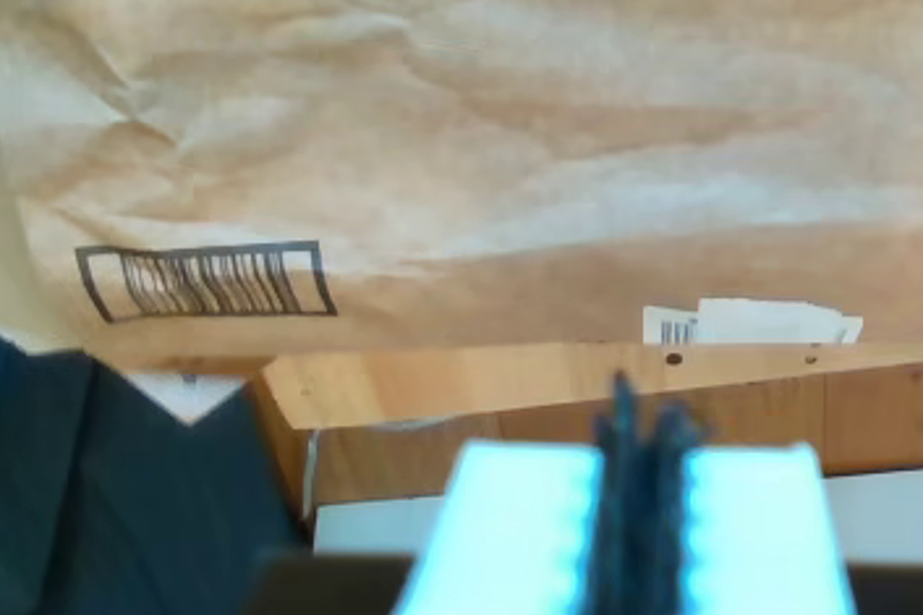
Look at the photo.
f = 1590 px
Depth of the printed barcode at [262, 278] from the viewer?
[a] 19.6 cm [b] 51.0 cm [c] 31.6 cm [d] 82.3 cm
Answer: b
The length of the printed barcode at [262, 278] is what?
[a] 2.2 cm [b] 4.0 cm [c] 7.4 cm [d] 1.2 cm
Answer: c
